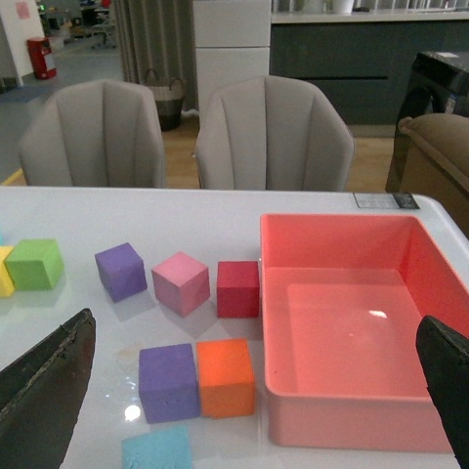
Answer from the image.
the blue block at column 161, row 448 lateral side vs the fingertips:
left
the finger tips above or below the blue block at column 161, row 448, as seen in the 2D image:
above
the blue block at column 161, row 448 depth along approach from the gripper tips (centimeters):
13.3
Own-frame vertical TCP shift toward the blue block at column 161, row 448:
down
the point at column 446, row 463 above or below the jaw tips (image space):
below
